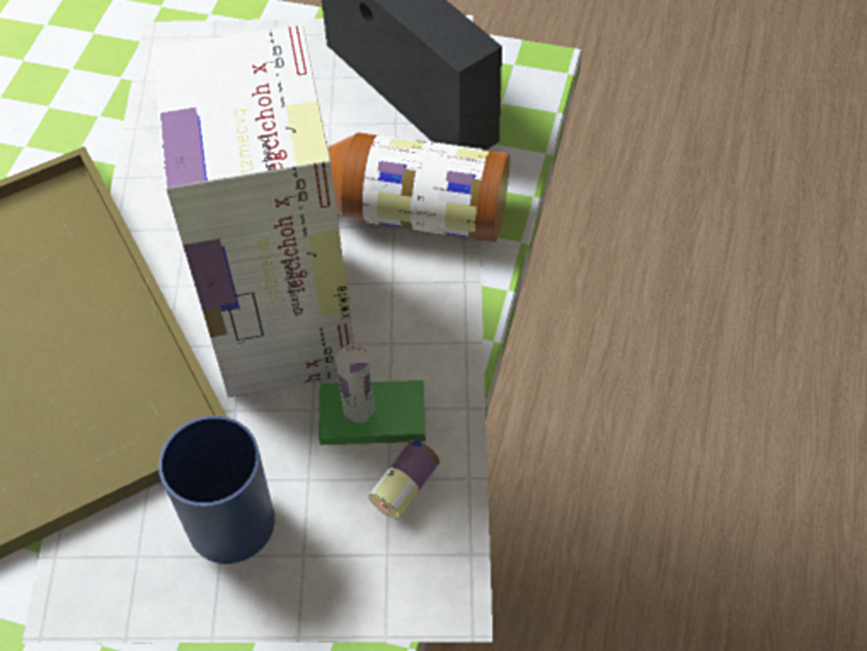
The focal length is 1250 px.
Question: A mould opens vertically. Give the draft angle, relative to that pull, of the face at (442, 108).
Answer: 0°

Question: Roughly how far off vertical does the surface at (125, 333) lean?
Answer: 90°

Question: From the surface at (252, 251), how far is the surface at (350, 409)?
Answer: 6 inches

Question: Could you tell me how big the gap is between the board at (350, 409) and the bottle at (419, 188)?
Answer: 5 inches

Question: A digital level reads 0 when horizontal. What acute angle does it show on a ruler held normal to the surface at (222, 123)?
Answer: 90°

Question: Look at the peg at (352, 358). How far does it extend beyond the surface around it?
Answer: 3 inches

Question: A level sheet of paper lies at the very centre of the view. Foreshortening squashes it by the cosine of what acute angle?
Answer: 34°

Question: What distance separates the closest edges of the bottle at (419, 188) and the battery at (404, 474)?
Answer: 7 inches

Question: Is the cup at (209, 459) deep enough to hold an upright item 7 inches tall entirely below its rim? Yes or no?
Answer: no

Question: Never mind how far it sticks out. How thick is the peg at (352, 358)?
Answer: 1 inch

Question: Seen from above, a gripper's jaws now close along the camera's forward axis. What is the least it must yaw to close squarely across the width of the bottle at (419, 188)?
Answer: 12°

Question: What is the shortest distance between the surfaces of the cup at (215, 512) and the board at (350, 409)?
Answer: 2 inches

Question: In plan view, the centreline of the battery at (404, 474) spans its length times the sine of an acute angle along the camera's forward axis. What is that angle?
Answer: 56°

